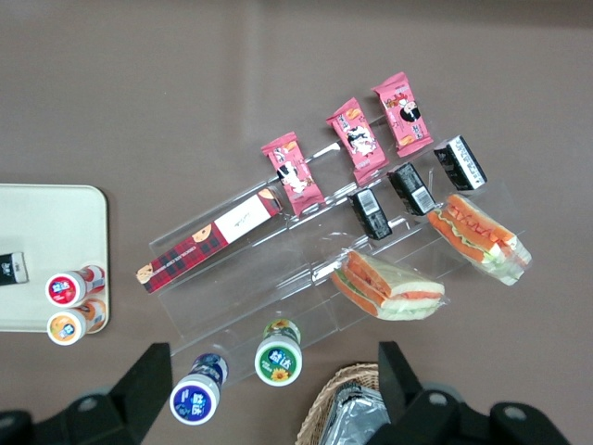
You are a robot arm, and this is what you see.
Estimate the distance that separates the point at (498, 362) and the point at (45, 216). Use centimetres. A rough figure will do. Tell me briefly.
Answer: ~86 centimetres
what depth is the point at (299, 383) at
Use centimetres. A rough figure will do. Answer in a sentence.
Answer: The point at (299, 383) sits about 65 centimetres away.
Distance of the point at (498, 362) from the lens? Use centimetres. A rough figure will do. Answer in a sentence.
Answer: It's about 64 centimetres away.
